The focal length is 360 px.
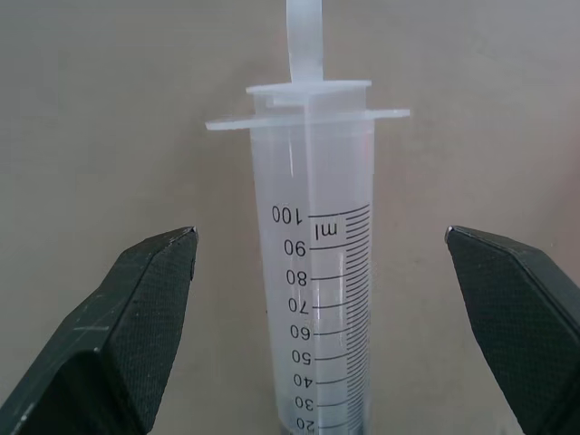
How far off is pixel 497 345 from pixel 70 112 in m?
0.135

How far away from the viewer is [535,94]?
0.454 ft

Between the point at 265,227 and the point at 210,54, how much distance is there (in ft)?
0.192

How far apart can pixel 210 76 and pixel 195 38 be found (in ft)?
0.040

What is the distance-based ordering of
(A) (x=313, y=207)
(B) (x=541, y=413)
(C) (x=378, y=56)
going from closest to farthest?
(B) (x=541, y=413) < (A) (x=313, y=207) < (C) (x=378, y=56)

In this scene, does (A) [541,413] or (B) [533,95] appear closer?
(A) [541,413]

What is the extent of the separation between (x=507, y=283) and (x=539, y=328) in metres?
0.012

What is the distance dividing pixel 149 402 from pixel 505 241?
8.2 cm

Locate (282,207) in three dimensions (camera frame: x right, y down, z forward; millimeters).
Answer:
(-2, -3, 99)

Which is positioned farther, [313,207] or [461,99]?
[461,99]

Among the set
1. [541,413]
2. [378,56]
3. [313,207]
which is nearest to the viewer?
[541,413]

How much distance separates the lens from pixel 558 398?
0.060 metres

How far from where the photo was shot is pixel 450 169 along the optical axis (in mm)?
140

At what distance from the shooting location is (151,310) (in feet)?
0.228

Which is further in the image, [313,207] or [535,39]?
[535,39]

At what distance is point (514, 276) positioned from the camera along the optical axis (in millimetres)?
71

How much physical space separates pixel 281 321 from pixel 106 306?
0.055 m

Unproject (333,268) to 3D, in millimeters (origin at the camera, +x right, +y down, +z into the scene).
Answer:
(13, 14, 101)

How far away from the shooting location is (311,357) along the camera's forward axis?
11.0 cm

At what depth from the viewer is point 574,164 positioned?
0.489 feet

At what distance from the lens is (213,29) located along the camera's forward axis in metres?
0.110

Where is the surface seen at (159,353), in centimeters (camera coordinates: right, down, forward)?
(-2.7, 2.8, 7.2)

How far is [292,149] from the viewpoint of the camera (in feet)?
0.307
